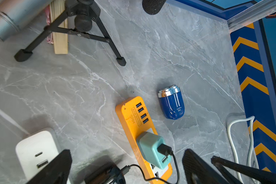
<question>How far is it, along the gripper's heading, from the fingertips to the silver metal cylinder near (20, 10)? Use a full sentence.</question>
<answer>The remaining forward travel before the fingers are even with the silver metal cylinder near (20, 10) is 12.3 cm.</answer>
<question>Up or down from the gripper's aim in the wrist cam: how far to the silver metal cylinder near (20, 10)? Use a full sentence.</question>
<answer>To line the gripper up with the silver metal cylinder near (20, 10) in its own frame, it must move 10.0 cm up.</answer>
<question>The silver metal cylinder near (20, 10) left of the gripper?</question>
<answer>Yes.</answer>
